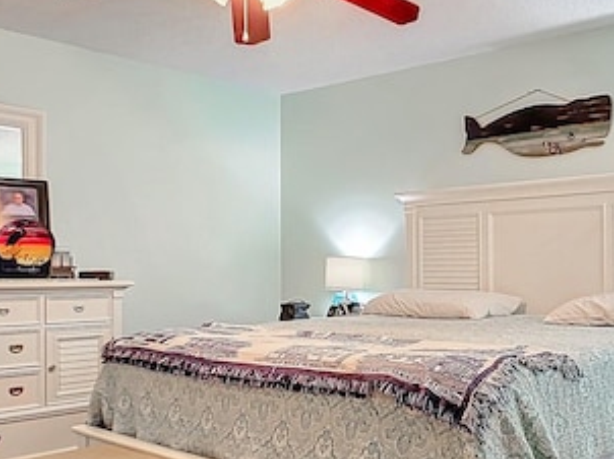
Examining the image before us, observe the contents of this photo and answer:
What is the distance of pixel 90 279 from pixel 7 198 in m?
0.61

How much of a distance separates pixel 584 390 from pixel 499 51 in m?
2.73

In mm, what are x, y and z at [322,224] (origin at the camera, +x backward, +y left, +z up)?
(-5378, -125, 34)

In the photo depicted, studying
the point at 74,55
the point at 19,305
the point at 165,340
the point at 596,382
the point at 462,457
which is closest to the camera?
the point at 462,457

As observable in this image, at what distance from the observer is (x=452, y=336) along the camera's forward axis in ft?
9.13

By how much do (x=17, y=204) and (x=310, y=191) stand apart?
2.00 metres

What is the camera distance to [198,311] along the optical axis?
5177mm

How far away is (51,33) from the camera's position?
14.4ft

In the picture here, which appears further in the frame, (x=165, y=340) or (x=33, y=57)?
(x=33, y=57)

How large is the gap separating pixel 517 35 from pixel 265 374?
2.64 m

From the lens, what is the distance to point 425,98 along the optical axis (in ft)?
15.5

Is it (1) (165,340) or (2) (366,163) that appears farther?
(2) (366,163)

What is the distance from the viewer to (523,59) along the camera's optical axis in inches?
165

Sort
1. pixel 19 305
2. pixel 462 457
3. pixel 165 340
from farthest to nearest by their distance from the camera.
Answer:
1. pixel 19 305
2. pixel 165 340
3. pixel 462 457

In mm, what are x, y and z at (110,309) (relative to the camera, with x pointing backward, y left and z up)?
(-4172, 1044, -444)

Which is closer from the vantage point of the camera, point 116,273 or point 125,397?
point 125,397

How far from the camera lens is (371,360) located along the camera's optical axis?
214 cm

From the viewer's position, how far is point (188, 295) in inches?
202

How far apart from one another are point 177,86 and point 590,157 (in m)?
2.75

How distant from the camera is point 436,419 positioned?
1.81 m

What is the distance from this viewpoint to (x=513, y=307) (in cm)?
388

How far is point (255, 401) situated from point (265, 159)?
11.4 ft

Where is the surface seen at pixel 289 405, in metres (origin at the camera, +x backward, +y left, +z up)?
(-2.21, 0.05, -0.53)
